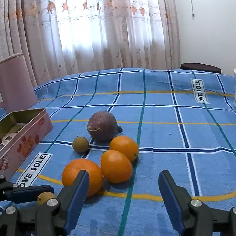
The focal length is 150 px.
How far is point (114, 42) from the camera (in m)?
1.28
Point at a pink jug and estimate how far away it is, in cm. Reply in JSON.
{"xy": [10, 86], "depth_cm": 40.2}
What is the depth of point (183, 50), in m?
2.07
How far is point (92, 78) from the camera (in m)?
0.47
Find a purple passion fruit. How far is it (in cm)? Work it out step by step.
Pixel: (102, 126)
Edges: (90, 135), (115, 118)
Span in the image = √((115 − 90)² + (135 − 118)²) = 30 px
Real span ≈ 4.8 cm
Depth = focal length × real span ÷ span in the image = 150 × 4.8 ÷ 30 = 24.0 cm
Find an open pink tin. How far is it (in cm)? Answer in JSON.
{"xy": [28, 142], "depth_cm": 23.7}
